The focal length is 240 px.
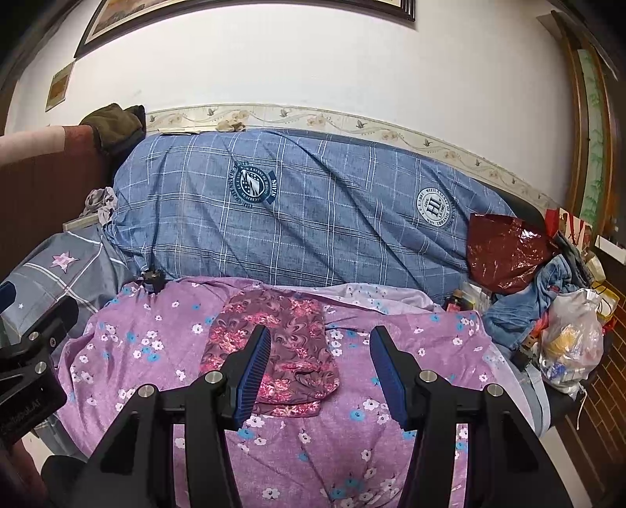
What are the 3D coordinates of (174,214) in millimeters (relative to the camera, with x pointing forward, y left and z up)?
(622, 429, 160)

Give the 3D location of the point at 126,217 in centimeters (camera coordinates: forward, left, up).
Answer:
(59.1, 61.7, 16.4)

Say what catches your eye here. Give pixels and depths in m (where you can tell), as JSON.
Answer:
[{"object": "red plastic bag", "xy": [504, 250], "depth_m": 0.589}, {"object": "purple flowered sheet", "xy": [156, 351], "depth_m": 0.382}, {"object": "filled clear bag", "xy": [571, 335]}, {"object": "small maroon floral garment", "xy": [289, 340], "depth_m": 0.433}]

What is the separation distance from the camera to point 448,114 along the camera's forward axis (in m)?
0.837

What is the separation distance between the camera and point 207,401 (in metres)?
0.066

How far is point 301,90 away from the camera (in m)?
0.780

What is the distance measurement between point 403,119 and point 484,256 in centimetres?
65.7

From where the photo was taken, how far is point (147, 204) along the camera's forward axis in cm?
59.9

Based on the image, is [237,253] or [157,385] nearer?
[157,385]

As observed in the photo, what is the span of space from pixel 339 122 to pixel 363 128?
0.100 metres

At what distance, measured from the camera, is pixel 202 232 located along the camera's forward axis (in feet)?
2.076

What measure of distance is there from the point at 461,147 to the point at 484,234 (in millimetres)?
554

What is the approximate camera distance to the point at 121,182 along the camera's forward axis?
58.8cm

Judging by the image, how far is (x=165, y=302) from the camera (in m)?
0.524

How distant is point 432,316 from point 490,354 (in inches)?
7.44

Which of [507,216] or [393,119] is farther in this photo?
[393,119]

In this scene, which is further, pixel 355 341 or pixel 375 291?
pixel 375 291

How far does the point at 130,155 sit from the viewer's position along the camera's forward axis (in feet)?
1.965
